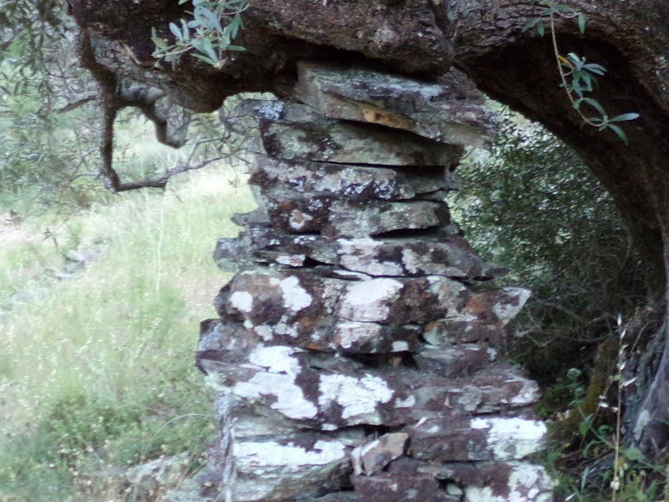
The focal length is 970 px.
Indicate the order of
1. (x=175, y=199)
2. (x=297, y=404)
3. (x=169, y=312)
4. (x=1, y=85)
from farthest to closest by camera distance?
1. (x=175, y=199)
2. (x=169, y=312)
3. (x=1, y=85)
4. (x=297, y=404)

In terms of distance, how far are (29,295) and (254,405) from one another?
8.68 m

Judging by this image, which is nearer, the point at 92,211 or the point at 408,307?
the point at 408,307

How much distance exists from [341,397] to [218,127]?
13.8 feet

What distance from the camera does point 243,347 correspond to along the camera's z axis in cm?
342

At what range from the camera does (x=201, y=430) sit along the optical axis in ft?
18.3

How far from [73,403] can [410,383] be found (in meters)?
3.82

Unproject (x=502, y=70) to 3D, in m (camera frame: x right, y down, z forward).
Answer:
(0.71, -0.77, 4.06)

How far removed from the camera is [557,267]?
18.8ft

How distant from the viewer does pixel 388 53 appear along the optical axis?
336 centimetres

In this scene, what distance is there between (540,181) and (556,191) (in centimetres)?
11

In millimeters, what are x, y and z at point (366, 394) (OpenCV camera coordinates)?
(109, 485, 3271)

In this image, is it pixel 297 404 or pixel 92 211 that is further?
pixel 92 211

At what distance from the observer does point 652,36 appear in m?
3.68

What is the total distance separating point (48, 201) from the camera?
6.68 metres

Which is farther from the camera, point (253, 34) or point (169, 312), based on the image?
point (169, 312)

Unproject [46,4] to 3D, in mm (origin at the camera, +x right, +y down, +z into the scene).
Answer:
(-1585, -1365, 5422)

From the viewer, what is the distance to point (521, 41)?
12.4ft

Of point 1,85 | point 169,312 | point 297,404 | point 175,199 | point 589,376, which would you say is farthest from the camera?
point 175,199

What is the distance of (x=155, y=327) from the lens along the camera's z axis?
7996 millimetres

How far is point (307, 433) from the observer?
3.27 metres

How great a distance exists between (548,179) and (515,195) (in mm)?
220

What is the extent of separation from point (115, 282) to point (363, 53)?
6.88 meters
